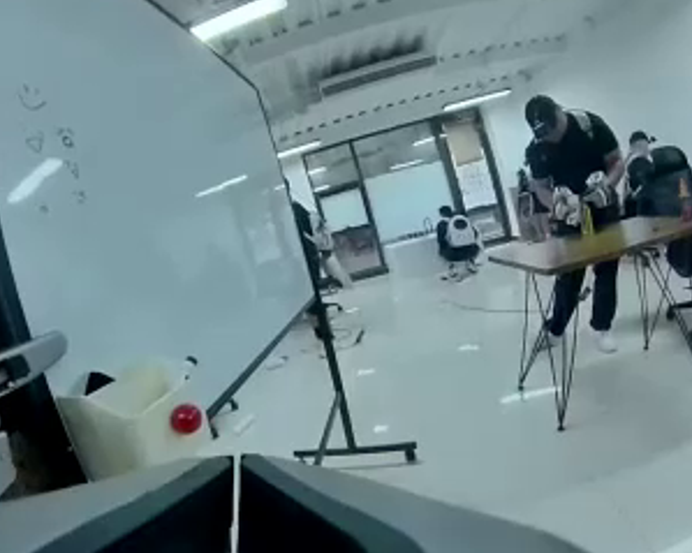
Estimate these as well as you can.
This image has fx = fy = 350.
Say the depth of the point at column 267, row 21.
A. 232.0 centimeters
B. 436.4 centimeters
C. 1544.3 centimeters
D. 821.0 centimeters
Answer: A
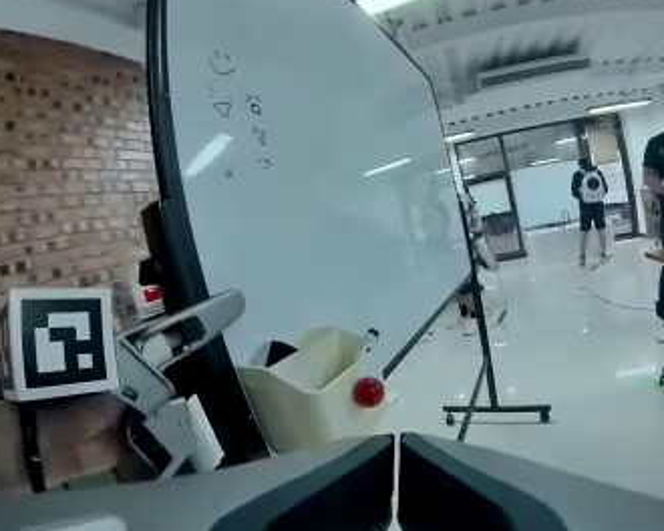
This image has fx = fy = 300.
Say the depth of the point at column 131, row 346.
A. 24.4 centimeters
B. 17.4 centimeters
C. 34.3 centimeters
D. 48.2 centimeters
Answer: B
